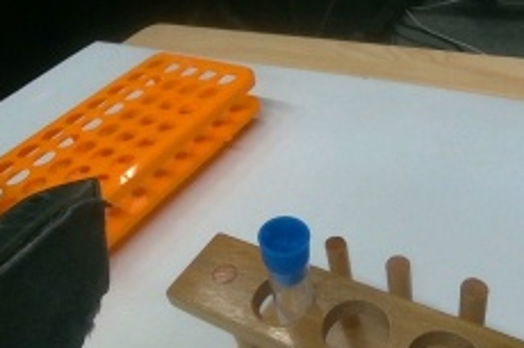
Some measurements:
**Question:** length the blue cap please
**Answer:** 2.1 cm.

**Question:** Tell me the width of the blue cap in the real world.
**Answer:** 1.5 cm.

